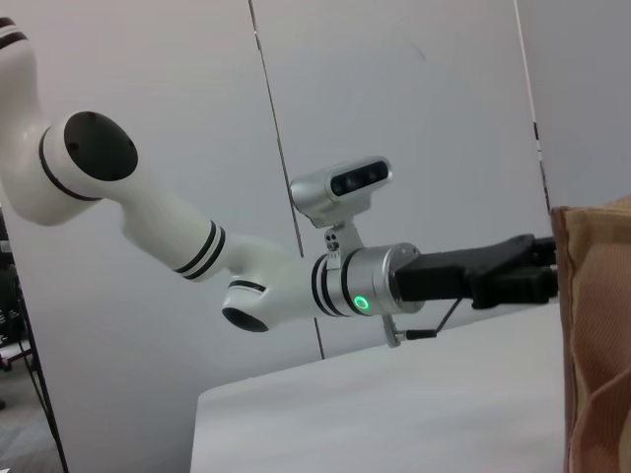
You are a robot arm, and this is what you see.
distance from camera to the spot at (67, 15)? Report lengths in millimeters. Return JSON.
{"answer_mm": 817}
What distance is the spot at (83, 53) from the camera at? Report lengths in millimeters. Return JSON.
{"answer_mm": 823}
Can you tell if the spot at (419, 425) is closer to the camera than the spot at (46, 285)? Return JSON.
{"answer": true}
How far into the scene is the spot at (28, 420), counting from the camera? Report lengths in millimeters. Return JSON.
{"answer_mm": 2905}
